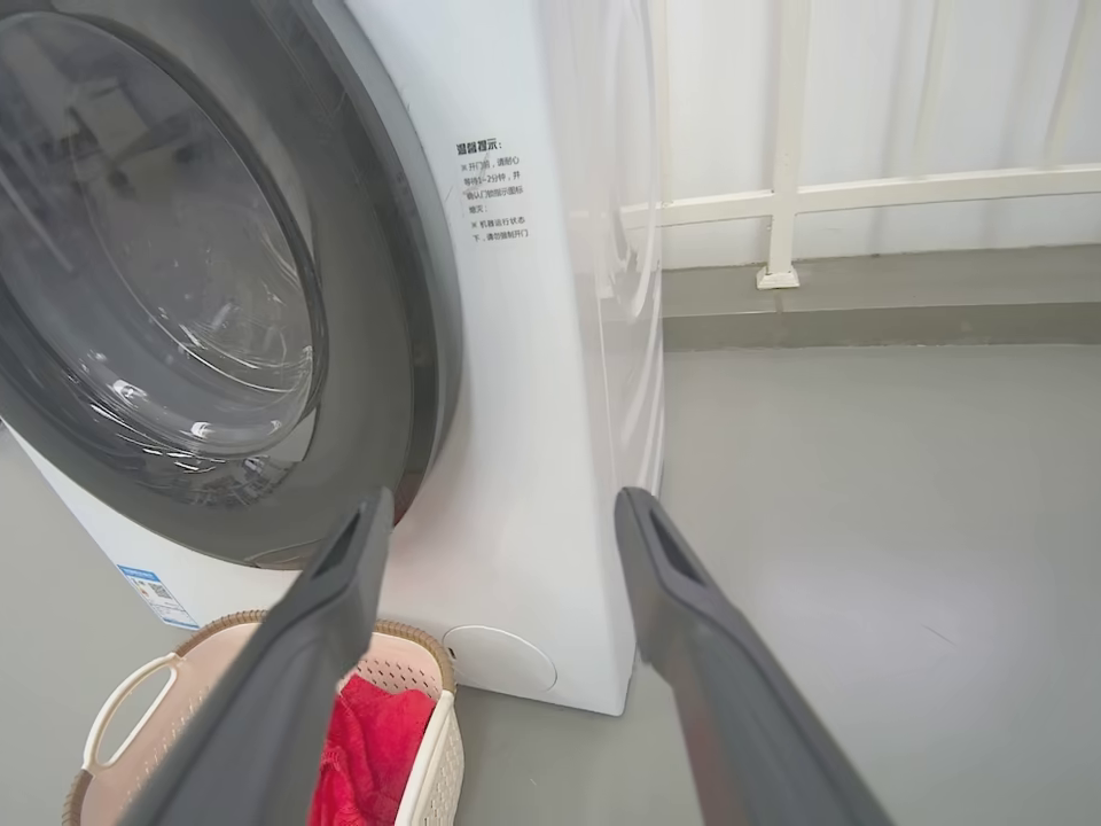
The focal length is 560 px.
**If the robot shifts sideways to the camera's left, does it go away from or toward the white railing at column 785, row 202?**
Away from.

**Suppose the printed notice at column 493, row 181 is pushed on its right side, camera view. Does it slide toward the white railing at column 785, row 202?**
No.

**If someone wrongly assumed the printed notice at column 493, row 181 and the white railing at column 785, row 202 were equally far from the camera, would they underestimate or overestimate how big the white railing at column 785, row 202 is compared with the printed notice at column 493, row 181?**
Underestimate.

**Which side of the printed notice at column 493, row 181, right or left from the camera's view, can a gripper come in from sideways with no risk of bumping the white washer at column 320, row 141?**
Right.

